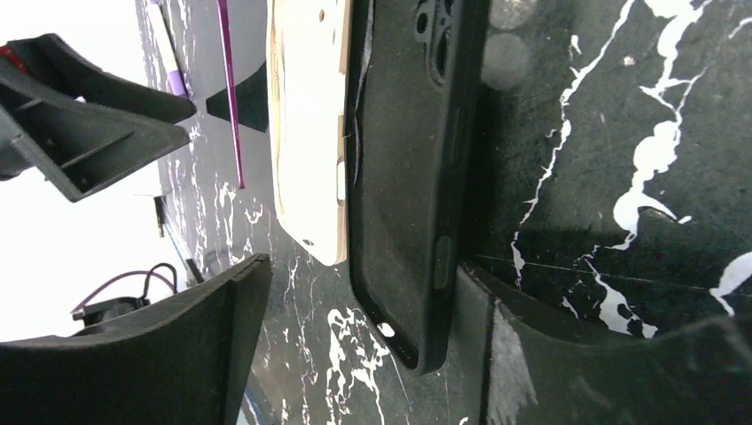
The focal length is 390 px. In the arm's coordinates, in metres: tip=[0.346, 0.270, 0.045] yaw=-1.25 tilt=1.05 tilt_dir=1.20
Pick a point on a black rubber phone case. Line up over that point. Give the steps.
Black rubber phone case: pixel (408, 154)
Spot straight below the gripper: (398, 249)
Gap right in the image ≈ 0.005 m
Gap up in the image ≈ 0.040 m
Image right, in the arm's axes = (cos(yaw), sin(yaw)) = (cos(-1.25), sin(-1.25)) = (0.315, -0.949)
Image up, in the arm's axes = (-sin(yaw), cos(yaw)) = (0.949, 0.315)
Move = gap right * image right + gap up * image up = 0.005 * (0.315, -0.949) + 0.040 * (0.949, 0.315) = (0.040, 0.008) m
New position = tip + move = (0.346, 0.270) + (0.040, 0.008) = (0.386, 0.278) m
Length of the move = sqrt(0.040^2 + 0.008^2) = 0.041 m
Lined up to begin with (within 0.02 m)? 0.041 >= 0.02, so no
